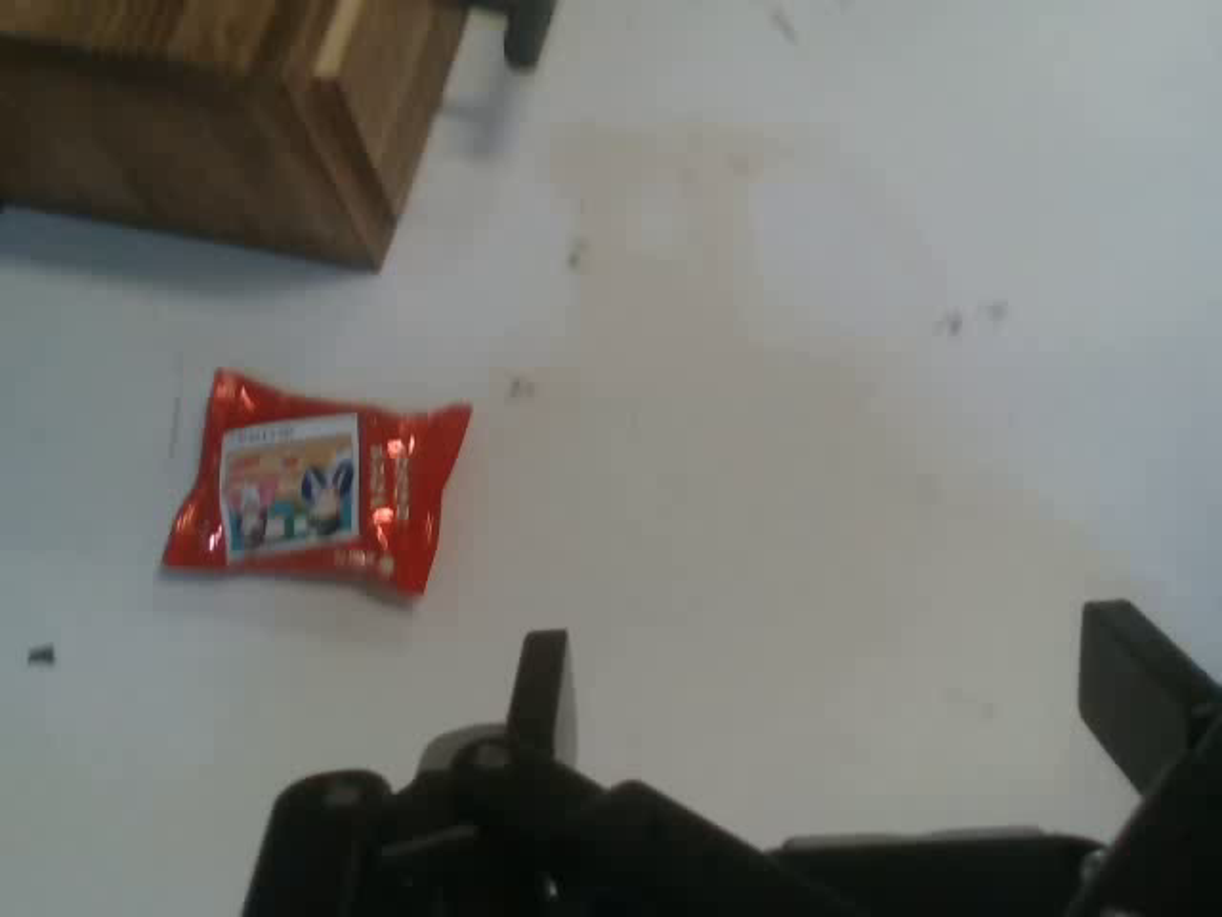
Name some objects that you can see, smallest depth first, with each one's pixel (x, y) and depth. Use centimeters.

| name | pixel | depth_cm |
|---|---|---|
| brown wooden box | [296, 127] | 46.0 |
| red snack packet | [285, 482] | 49.1 |

